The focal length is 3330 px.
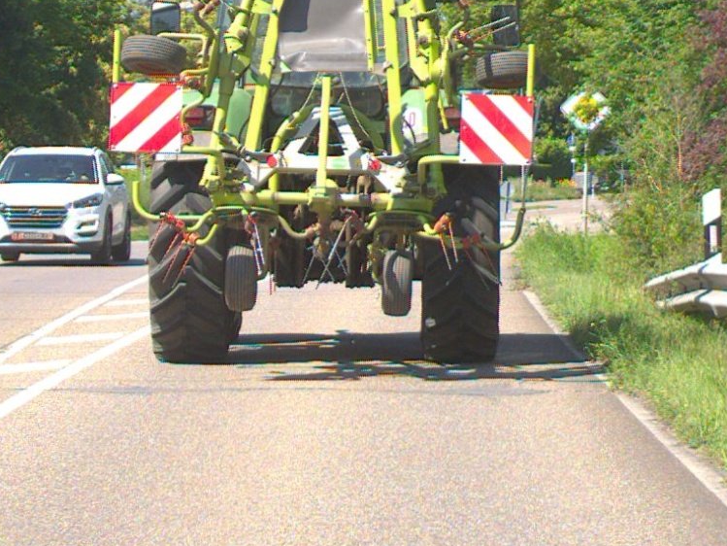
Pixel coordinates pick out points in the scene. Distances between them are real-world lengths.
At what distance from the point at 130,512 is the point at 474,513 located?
1.34 m

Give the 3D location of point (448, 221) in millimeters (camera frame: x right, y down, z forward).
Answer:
(505, -307, 19754)

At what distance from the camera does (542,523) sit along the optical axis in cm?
1276

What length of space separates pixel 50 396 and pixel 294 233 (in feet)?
6.31

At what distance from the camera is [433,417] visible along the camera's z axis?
57.8 feet

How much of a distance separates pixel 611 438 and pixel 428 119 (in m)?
4.04

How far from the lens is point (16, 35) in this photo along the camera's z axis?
76.9 meters

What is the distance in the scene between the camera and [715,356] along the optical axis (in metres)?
20.3

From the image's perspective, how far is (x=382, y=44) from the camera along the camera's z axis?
1925 centimetres

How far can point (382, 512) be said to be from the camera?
12964mm

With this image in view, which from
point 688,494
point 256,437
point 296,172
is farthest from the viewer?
point 296,172

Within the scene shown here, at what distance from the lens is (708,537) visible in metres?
12.2

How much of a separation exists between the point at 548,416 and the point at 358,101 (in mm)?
3418

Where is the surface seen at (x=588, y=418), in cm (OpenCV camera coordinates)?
(119, 76, 1764)

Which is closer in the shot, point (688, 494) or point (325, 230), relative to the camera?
point (688, 494)

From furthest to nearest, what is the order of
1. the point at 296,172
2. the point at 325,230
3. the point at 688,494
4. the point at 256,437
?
1. the point at 325,230
2. the point at 296,172
3. the point at 256,437
4. the point at 688,494

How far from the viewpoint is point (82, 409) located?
18.1 m

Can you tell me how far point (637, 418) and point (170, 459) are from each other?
357cm

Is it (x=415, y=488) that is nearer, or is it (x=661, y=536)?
(x=661, y=536)

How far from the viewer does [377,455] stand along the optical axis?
51.0 feet

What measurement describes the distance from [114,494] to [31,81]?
215ft

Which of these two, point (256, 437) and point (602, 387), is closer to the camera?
point (256, 437)

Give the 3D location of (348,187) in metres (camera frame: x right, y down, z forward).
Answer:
(-0.10, -0.56, 21.72)
